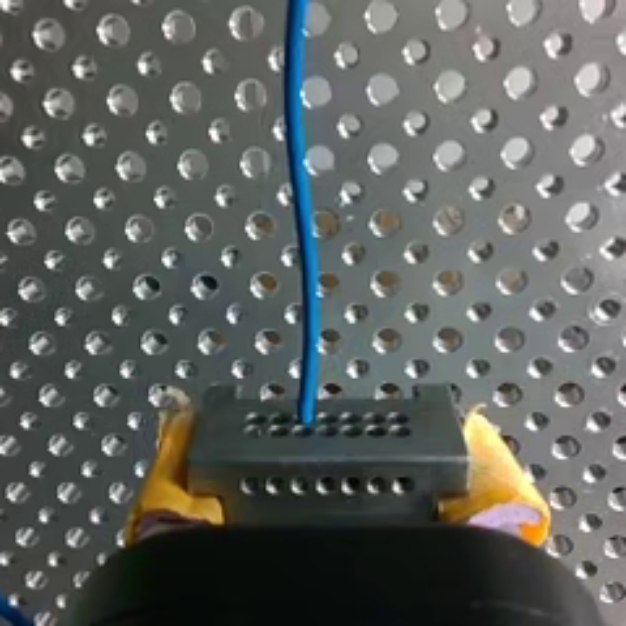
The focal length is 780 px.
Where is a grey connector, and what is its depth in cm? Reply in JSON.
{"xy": [327, 442], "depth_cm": 12.5}
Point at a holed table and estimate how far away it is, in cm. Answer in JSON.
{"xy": [606, 262], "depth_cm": 24.7}
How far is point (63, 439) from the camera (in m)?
0.29
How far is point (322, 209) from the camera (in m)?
0.25
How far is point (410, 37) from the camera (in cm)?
22.9
